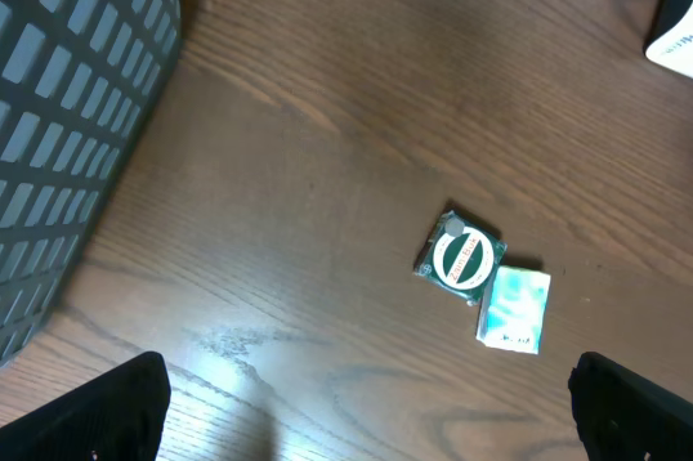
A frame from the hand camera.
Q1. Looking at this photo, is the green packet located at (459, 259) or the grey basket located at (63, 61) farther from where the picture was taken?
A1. the green packet

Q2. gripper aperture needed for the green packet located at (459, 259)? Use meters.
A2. 0.067 meters

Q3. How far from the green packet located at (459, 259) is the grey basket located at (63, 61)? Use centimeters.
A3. 31.1 centimeters

